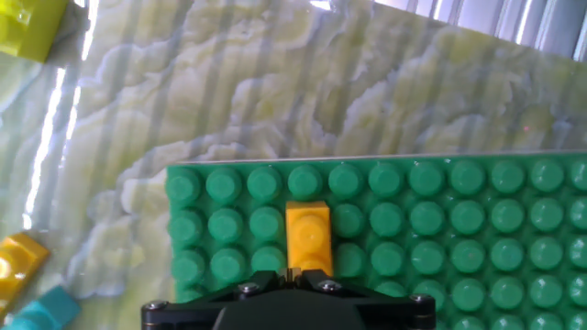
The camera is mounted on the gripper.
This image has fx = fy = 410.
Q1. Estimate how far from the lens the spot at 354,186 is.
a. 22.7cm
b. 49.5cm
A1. a

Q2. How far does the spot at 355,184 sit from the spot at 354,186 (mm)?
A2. 1mm

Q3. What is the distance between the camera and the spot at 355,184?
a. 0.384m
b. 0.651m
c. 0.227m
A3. c

